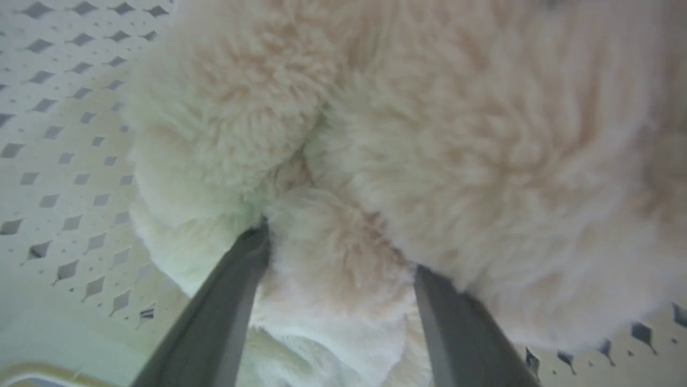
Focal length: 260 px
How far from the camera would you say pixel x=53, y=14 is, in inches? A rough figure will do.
4 inches.
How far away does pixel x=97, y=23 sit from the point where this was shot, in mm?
112 millimeters.
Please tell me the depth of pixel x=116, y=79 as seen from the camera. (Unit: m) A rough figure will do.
0.14 meters.
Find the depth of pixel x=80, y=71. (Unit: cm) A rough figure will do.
12 centimeters.
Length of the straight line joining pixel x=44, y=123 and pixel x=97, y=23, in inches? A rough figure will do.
2 inches.
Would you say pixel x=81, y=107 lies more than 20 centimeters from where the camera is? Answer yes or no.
No.
